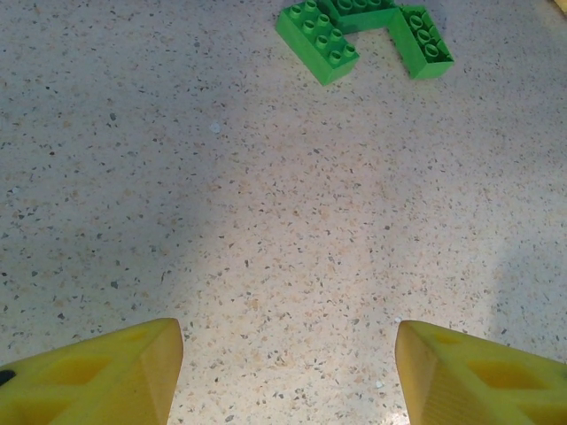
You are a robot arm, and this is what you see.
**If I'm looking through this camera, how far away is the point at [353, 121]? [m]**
0.269 m.

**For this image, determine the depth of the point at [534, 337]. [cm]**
24.7 cm.

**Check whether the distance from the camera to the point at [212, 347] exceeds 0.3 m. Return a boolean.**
False

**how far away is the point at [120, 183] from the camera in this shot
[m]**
0.203 m.

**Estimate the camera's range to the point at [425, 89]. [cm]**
30.5 cm.

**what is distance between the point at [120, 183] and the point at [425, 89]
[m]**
0.262 m.

